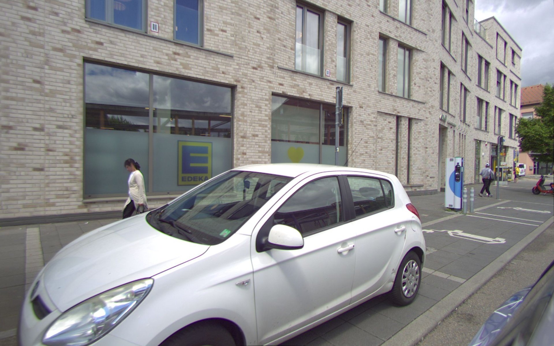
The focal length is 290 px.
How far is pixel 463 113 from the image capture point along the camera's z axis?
790 inches

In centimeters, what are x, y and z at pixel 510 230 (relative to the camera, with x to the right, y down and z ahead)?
(576, 143, 694)

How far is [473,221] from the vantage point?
7.84m

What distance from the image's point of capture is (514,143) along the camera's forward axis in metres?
30.3

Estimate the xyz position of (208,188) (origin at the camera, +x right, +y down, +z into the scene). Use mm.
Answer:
(-676, 189, 2975)

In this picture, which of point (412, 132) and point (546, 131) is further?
point (546, 131)

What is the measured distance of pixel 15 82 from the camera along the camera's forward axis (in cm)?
594

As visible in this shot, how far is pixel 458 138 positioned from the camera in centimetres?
1850

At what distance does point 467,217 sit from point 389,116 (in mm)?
5829

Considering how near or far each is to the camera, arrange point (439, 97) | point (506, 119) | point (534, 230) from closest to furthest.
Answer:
point (534, 230) < point (439, 97) < point (506, 119)

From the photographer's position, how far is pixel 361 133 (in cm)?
1194

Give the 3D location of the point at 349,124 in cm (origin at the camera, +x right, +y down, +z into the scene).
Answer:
(314, -178, 1180)

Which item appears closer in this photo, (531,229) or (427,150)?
(531,229)

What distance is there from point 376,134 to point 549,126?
1238 cm

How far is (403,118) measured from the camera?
45.5 feet

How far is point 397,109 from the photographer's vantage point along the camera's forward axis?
13.2 m

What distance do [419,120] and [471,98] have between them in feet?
36.3

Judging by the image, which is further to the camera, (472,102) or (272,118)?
(472,102)

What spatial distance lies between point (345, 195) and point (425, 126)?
12711 mm

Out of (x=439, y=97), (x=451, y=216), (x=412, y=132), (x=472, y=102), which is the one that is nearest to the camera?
(x=451, y=216)

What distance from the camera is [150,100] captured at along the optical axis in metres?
7.64

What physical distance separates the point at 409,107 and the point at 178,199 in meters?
13.7

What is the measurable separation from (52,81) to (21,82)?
52cm
